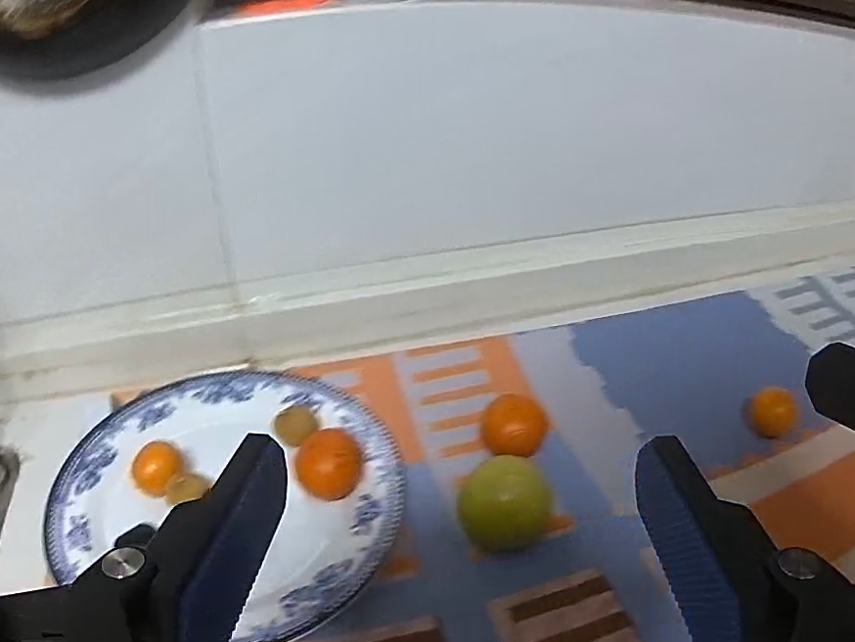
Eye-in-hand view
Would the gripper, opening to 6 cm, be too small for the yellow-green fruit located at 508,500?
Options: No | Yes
No

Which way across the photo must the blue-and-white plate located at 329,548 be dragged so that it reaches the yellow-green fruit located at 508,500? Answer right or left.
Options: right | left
right

